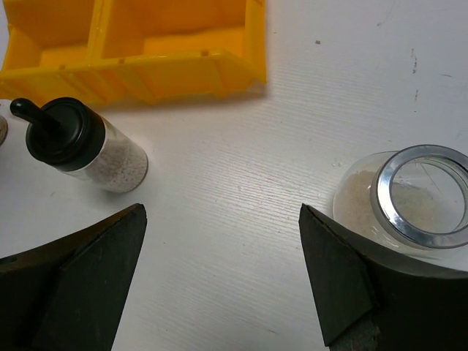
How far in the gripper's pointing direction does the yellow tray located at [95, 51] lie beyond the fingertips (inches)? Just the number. 8.4
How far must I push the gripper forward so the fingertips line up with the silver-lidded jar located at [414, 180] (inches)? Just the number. 2.1
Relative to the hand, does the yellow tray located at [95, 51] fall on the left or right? left
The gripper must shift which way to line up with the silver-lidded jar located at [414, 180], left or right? right
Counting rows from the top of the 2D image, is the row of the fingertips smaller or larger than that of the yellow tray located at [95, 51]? larger
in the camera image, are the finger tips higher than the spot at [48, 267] yes
